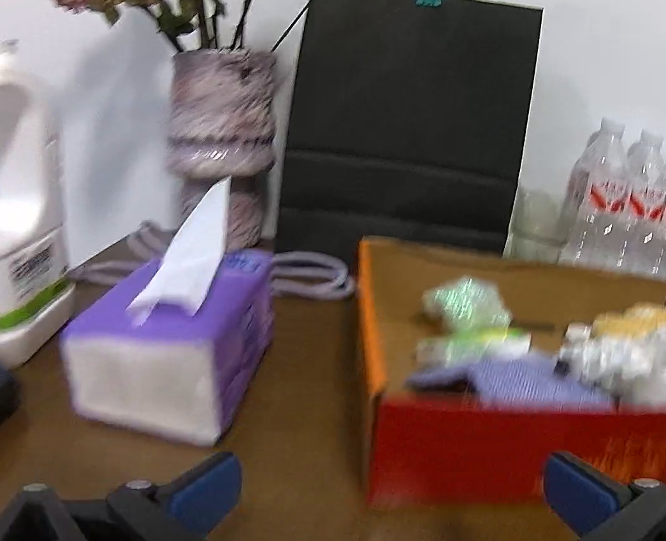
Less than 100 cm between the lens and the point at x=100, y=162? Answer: yep
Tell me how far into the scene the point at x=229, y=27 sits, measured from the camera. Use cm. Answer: 57.7 cm
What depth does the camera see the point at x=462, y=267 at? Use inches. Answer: 15.9 in
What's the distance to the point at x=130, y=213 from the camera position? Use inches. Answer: 27.0 in
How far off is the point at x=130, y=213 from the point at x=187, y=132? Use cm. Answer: 23.7 cm
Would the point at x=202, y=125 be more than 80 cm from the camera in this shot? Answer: nope
